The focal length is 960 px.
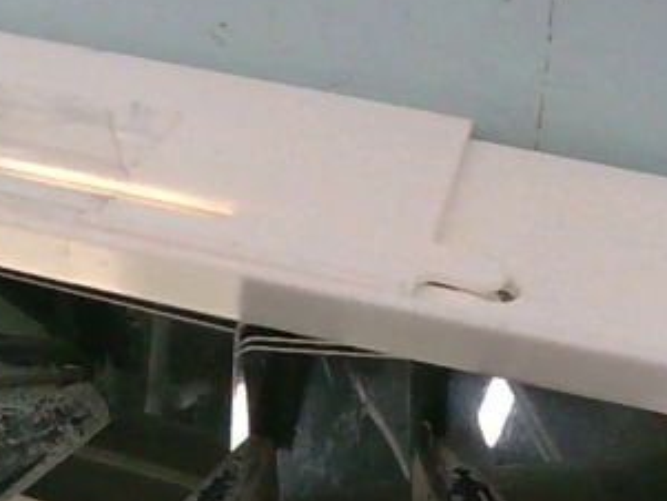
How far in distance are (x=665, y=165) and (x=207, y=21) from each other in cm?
7.6

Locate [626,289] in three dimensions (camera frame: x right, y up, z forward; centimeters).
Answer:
(3.4, -0.5, 11.1)

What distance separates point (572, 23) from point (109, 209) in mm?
74

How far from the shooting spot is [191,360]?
0.154 meters

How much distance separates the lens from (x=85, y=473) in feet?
0.573

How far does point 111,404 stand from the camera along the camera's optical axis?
162 millimetres

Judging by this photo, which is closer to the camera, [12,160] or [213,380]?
[12,160]

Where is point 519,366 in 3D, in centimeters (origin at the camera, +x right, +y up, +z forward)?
(2.0, -1.2, 10.0)

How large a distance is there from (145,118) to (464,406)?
2.57 inches

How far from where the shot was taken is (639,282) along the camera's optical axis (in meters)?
0.113

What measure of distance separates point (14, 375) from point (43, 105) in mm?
40

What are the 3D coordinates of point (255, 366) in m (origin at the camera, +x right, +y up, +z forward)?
(-0.012, -0.018, 0.142)

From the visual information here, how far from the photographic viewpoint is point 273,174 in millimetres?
128

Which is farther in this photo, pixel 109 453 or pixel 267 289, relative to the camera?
pixel 109 453

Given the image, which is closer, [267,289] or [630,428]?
[267,289]

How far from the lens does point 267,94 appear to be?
0.508 feet

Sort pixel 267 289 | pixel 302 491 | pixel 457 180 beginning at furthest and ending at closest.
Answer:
pixel 302 491 → pixel 457 180 → pixel 267 289

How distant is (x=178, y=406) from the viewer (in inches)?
6.29

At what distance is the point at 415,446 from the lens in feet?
0.453

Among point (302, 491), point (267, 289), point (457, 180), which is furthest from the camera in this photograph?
point (302, 491)

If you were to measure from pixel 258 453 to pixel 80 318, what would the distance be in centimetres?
4.1

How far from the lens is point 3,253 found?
0.111 meters
